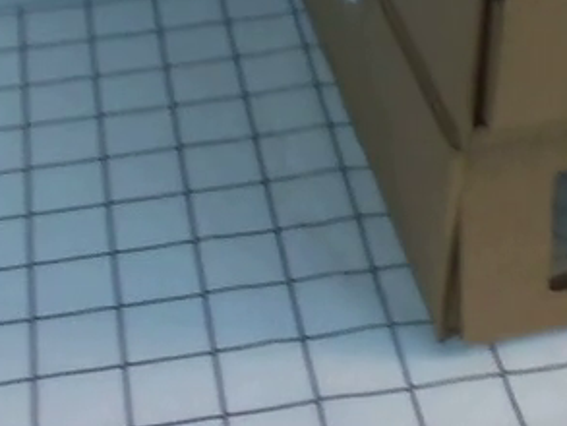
Out of pixel [260, 59] and pixel [12, 264], the one further from the camera is pixel [260, 59].
The actual distance between pixel [316, 101] and pixel [136, 272] is close to 0.170 meters.
Of pixel [380, 88] and pixel [124, 99], the one sitting further away is pixel [124, 99].
